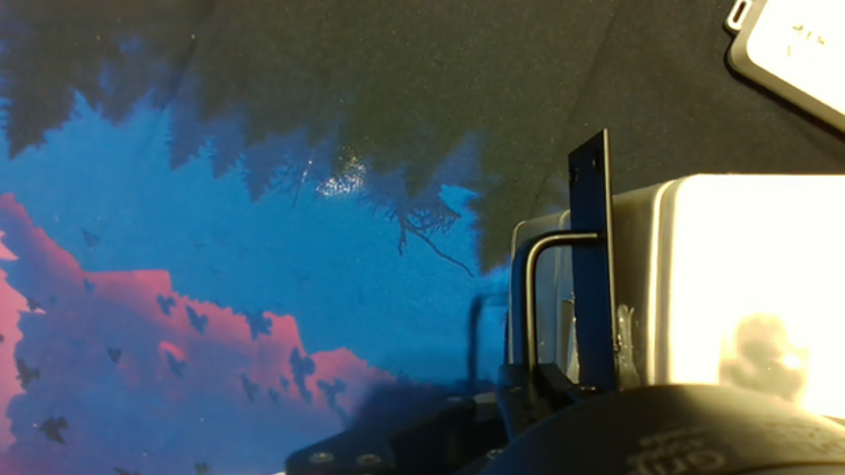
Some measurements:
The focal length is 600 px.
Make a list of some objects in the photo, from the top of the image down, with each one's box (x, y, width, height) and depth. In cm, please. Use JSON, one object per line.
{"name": "white plastic case", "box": [725, 0, 120, 131], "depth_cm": 36.9}
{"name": "white plastic case", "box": [537, 174, 308, 244], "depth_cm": 17.7}

